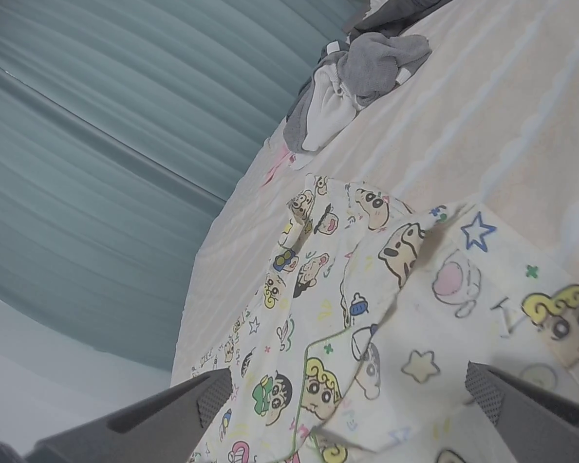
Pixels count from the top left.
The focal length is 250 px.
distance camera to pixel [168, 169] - 1468 mm
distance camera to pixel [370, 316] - 167 mm
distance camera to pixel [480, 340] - 99 mm
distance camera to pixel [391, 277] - 160 mm
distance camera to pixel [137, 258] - 1650 mm
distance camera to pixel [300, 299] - 272 mm
